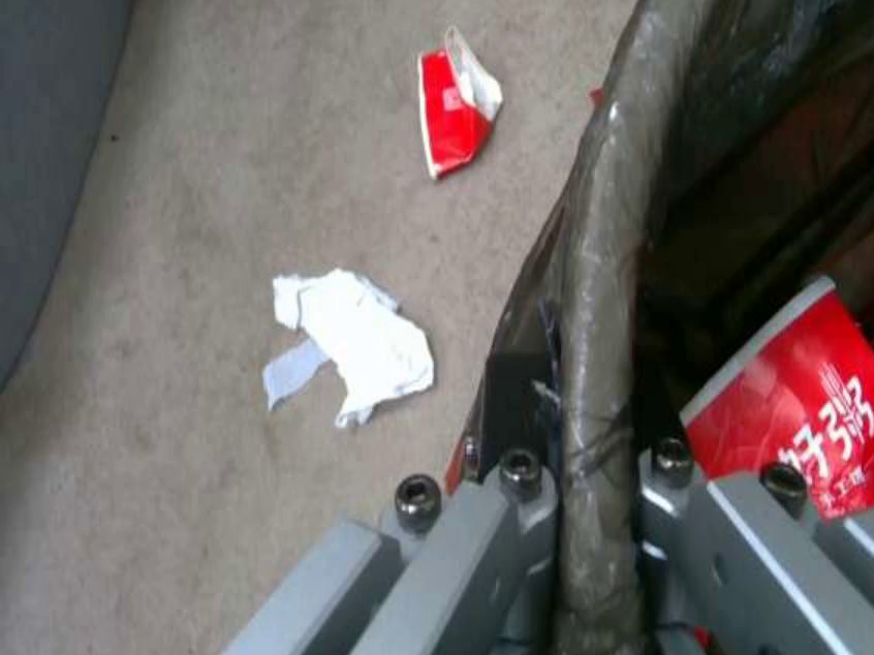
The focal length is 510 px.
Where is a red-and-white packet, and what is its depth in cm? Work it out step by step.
Location: (460, 92)
Opposite edges: (420, 104), (502, 97)
Apparent span = √((502 - 420)² + (104 - 97)²) = 82 px
Actual span ≈ 10.5 cm
Depth = focal length · actual span / apparent span = 510 · 10.5 / 82 = 65.3 cm
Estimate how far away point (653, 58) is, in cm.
11.4
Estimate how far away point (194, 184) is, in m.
0.70
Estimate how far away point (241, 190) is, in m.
0.68
